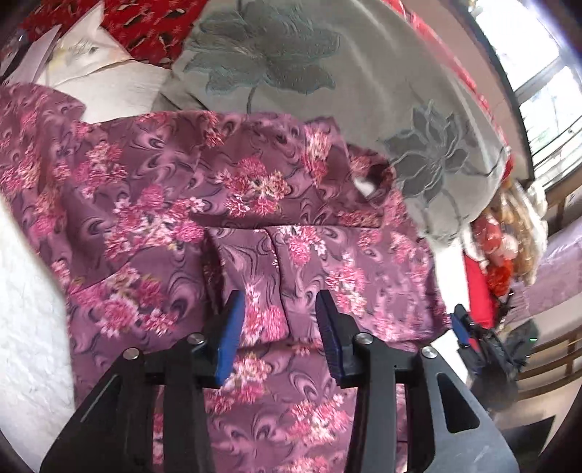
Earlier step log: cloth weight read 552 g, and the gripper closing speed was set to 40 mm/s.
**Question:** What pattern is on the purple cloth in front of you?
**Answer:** Pink flowers with small leaves

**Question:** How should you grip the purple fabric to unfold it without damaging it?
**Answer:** Pinch an edge gently and lift slowly

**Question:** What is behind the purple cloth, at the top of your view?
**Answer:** A gray pillow or cushion lies behind the cloth.

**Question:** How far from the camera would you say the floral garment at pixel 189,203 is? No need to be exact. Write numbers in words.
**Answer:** eighteen centimetres

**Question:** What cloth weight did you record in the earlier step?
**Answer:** 552 g

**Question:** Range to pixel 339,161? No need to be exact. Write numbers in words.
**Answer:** twenty-one centimetres

